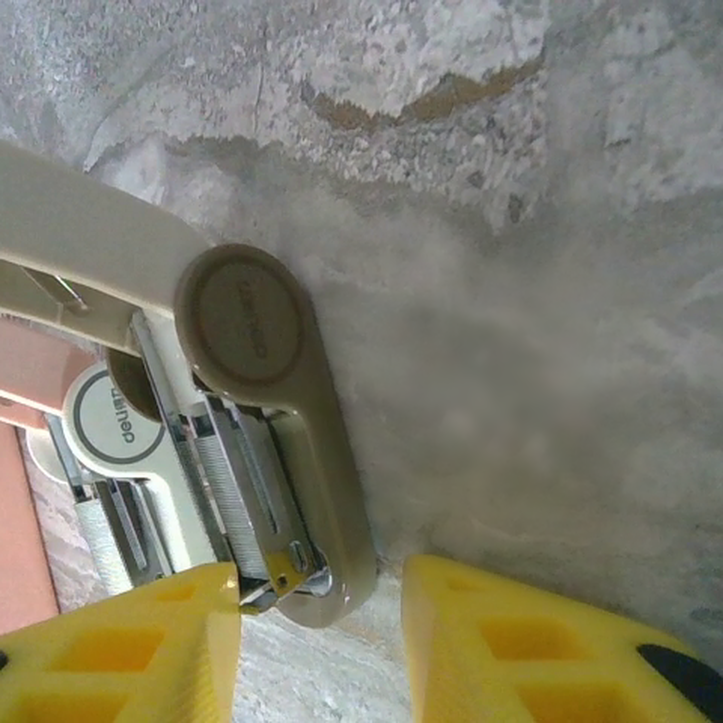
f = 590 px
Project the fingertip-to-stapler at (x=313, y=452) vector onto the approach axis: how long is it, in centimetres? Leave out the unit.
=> 1.0
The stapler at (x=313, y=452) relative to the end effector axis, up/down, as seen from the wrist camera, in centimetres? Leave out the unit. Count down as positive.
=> -1.9
